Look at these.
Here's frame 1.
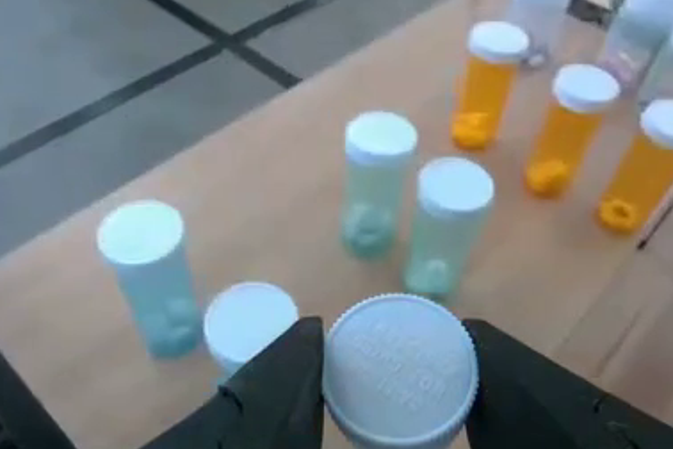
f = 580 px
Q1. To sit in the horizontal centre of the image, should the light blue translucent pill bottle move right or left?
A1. left

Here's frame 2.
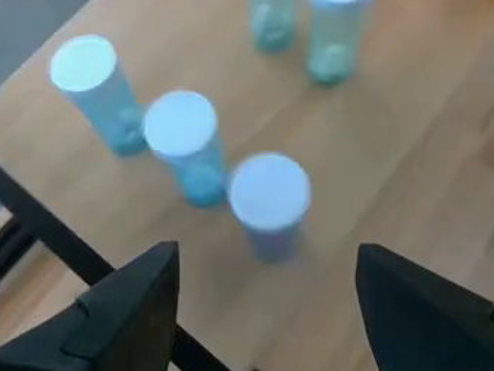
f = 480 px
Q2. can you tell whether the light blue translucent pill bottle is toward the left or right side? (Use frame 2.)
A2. left

